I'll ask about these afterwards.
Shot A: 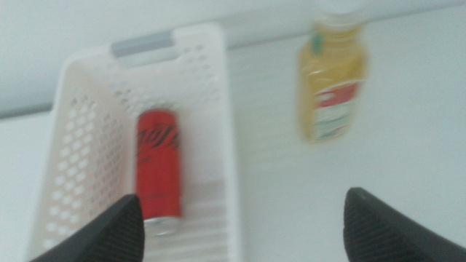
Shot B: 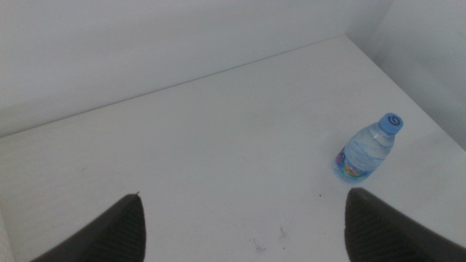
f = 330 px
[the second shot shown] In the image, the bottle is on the right.
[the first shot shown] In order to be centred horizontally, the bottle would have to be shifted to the left.
